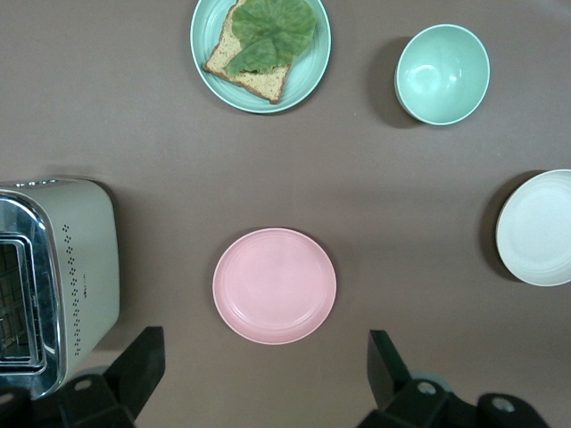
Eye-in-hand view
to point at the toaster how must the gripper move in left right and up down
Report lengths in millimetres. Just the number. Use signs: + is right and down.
(-250, -21)
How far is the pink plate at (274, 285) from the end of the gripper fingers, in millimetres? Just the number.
420
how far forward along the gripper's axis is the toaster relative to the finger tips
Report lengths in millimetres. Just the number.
226
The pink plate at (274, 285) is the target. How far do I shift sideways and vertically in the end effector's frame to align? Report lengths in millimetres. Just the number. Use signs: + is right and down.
(-14, 88)
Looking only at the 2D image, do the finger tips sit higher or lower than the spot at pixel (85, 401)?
higher
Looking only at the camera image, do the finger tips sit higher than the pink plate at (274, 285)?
no
